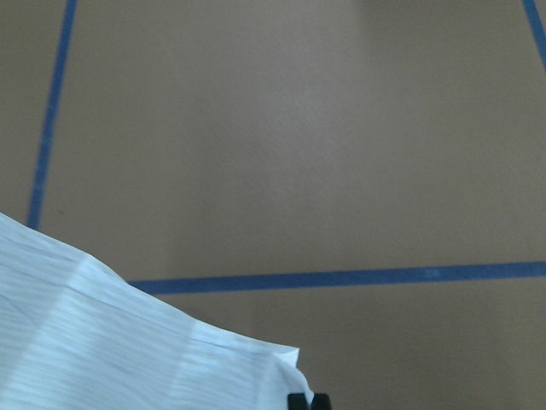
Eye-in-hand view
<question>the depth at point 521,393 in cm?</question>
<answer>That's 23.6 centimetres.</answer>
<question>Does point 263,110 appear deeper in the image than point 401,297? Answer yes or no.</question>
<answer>yes</answer>
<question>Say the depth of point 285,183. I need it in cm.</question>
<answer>Point 285,183 sits about 28.9 centimetres away.</answer>
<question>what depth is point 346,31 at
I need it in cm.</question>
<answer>It's roughly 33.1 centimetres from the lens.</answer>
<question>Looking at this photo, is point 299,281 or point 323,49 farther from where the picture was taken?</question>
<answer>Point 323,49 lies farther out.</answer>
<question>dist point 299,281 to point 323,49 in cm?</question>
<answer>approx 19.1 centimetres</answer>
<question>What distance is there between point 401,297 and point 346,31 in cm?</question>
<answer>Roughly 22.0 centimetres in a straight line.</answer>
